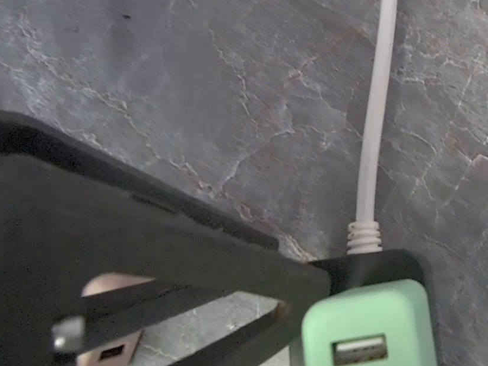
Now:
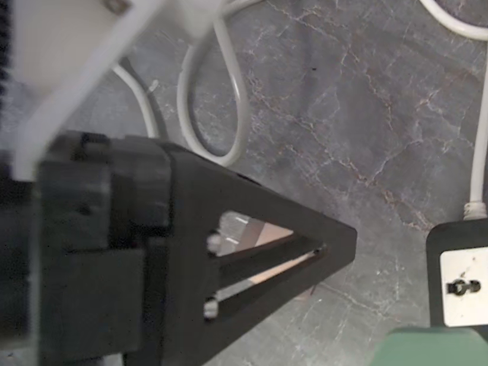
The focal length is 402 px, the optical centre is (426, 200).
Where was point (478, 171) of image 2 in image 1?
[367, 178]
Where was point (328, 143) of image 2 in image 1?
[152, 133]
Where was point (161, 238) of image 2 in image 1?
moved
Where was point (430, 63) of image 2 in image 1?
[302, 16]
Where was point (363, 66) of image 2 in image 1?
[203, 16]
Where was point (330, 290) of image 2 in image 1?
[160, 355]
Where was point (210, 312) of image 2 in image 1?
moved
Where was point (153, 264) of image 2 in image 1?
moved
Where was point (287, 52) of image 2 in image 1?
out of view
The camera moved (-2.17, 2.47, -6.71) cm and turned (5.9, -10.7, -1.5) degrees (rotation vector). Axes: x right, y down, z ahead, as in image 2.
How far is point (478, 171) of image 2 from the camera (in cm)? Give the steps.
Same point in image 1: (367, 178)
Lens distortion: small
With the camera's turn undone = (367, 178) rotated by (-5.9, 10.7, 1.5) degrees = (443, 219)
Disparity in y = 219 - 171 = 48 px
Pixels from centre = 219 - 200 = 19 px
Depth = (focal length · move down - pixels from centre · move ahead) / disparity = (402 · 2.47 - 19 · (-6.71)) / 48 = (992.94 - (-127.49)) / 48 = 1120.43 / 48 = 23.3 cm
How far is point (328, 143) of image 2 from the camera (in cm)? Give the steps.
Same point in image 1: (152, 133)
Lens distortion: small
With the camera's turn undone = (152, 133) rotated by (-5.9, 10.7, 1.5) degrees = (254, 174)
Disparity in x = 254 - 328 = -74 px
Pixels from centre = 254 - 426 = -172 px
Depth = (focal length · move right - pixels from centre · move ahead) / disparity = (402 · (-2.17) - (-172) · (-6.71)) / (-74) = (-872.34 - 1154.12) / (-74) = -2026.46 / (-74) = 27.4 cm
